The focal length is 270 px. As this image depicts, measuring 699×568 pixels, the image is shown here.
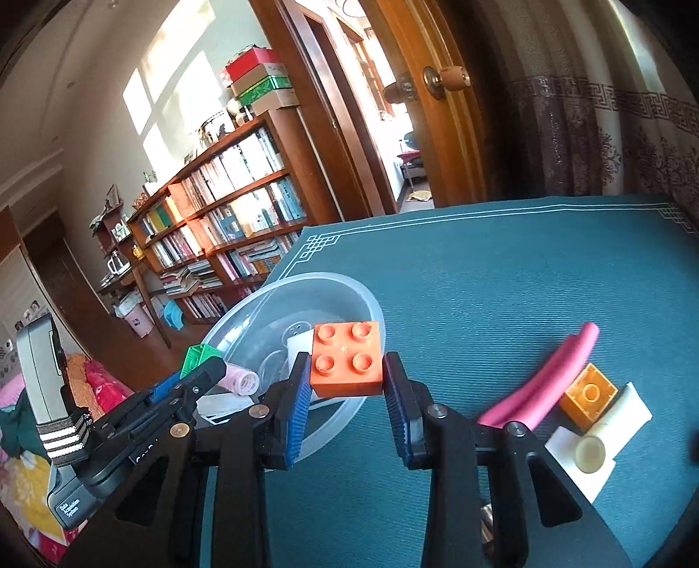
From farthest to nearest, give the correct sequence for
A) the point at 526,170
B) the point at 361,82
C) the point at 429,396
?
the point at 361,82 > the point at 526,170 > the point at 429,396

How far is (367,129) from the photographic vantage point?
1937 mm

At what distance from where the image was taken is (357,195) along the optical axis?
1.214 meters

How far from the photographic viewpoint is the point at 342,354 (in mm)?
113

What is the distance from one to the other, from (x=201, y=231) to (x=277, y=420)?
1623 mm

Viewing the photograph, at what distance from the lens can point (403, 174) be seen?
9.466 ft

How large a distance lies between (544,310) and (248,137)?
1.231 metres

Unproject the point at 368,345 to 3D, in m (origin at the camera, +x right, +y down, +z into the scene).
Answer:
(0.010, 0.023, 0.114)

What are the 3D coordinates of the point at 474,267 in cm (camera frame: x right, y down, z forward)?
(14.4, -2.7, 27.2)

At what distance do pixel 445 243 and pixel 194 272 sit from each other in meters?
1.794

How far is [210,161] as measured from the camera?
3.684 feet

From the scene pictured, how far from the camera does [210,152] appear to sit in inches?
41.27

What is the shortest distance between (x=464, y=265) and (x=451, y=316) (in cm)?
8.0

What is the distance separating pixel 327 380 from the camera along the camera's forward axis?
104 millimetres

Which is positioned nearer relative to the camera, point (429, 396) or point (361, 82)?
point (429, 396)

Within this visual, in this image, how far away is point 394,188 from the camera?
2541mm

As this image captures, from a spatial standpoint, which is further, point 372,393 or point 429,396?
point 372,393

